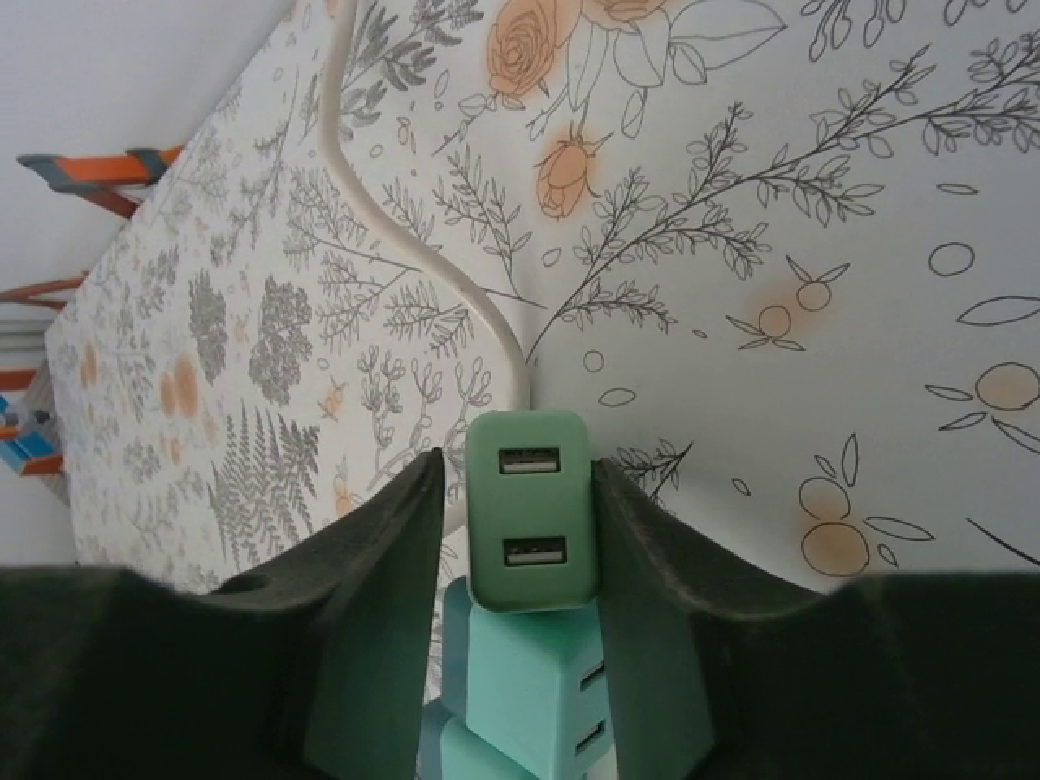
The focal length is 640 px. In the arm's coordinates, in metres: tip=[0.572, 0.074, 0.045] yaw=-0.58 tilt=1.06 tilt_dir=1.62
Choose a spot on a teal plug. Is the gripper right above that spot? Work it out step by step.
Teal plug: at (528, 459)
Where the gripper would land: (515, 469)
Error right in the picture ≈ 0.013 m
Error up in the picture ≈ 0.005 m
Picture right, in the arm's axes = (cos(yaw), sin(yaw)) = (cos(-0.58), sin(-0.58)) = (0.836, -0.548)
Picture up, in the arm's axes = (-sin(yaw), cos(yaw)) = (0.548, 0.836)
Move = error right · picture right + error up · picture up = 0.013 · (0.836, -0.548) + 0.005 · (0.548, 0.836) = (0.014, -0.003) m
Target = tip + move = (0.572, 0.074) + (0.014, -0.003) = (0.586, 0.071) m
Length of the move = √(0.014² + (-0.003)²) = 0.014 m
Lined up (within 0.02 m)? 0.014 < 0.02, so yes
